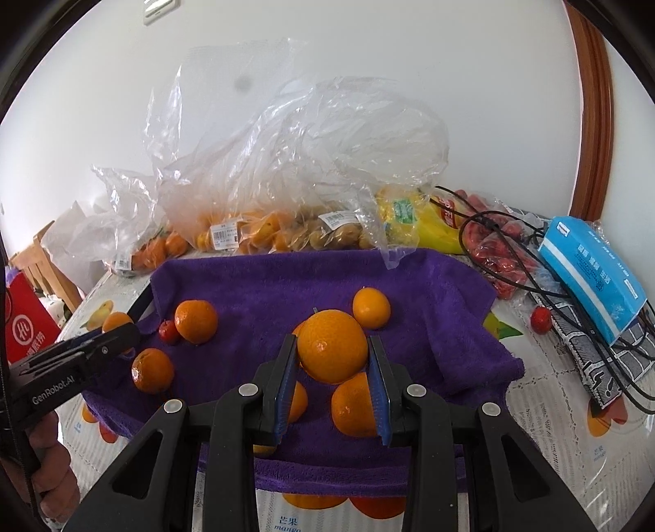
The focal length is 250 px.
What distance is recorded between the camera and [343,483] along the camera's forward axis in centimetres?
9.9

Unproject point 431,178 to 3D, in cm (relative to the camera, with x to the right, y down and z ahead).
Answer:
(9.0, -9.1, 20.5)

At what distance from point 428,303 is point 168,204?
0.293m

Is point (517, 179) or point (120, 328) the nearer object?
point (120, 328)

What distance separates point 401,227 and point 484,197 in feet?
0.590

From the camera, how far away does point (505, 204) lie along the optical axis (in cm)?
37.4

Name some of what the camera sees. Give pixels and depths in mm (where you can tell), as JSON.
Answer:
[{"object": "loose red fruit", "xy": [541, 319], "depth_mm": 181}, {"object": "blue tissue pack", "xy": [593, 270]}]

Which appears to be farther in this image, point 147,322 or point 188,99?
point 188,99

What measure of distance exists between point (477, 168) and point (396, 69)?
0.211m

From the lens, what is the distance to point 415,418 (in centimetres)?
6.9

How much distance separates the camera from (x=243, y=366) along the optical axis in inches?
7.65

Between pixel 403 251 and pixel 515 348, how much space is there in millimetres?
146

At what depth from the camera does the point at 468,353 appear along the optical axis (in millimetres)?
150

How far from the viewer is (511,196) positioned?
0.363 m

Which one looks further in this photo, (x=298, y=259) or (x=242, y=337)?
(x=298, y=259)

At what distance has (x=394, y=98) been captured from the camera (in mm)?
122

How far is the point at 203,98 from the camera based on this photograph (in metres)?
0.307

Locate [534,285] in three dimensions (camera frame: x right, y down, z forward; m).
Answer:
(0.209, 0.007, 0.199)
